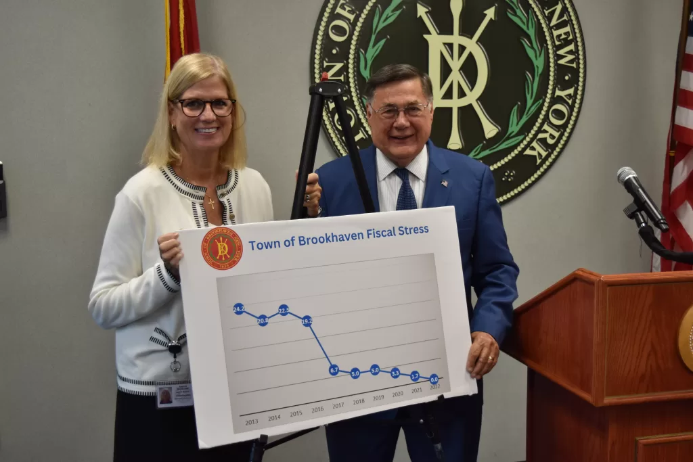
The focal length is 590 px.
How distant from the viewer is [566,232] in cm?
284

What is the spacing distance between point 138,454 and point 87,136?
126cm

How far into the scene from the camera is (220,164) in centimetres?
169

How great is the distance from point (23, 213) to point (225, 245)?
135 centimetres

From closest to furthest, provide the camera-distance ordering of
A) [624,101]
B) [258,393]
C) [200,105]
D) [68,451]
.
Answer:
1. [258,393]
2. [200,105]
3. [68,451]
4. [624,101]

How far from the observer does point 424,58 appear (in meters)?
2.54

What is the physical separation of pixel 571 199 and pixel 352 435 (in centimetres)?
175

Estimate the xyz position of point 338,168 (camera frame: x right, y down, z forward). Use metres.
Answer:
(-0.03, -0.19, 1.77)

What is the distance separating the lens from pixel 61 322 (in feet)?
7.61

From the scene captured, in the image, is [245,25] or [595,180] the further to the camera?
[595,180]

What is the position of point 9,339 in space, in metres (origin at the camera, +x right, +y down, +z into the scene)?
(-1.31, 0.42, 2.28)

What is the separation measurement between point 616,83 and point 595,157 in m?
0.36

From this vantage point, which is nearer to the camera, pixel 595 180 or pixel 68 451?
pixel 68 451

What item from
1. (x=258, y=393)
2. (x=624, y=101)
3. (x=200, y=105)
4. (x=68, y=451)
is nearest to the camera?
(x=258, y=393)

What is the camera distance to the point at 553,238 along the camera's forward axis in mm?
2830

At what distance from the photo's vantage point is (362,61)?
2.47m

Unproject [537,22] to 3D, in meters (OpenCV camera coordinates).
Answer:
(0.86, -0.94, 2.63)

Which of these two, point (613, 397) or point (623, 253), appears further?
point (623, 253)

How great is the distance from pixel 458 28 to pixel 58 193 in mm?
1789

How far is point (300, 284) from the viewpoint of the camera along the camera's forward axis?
53.3 inches

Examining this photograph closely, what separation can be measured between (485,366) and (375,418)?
0.34m

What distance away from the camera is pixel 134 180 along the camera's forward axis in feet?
5.06

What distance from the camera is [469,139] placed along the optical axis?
8.62ft
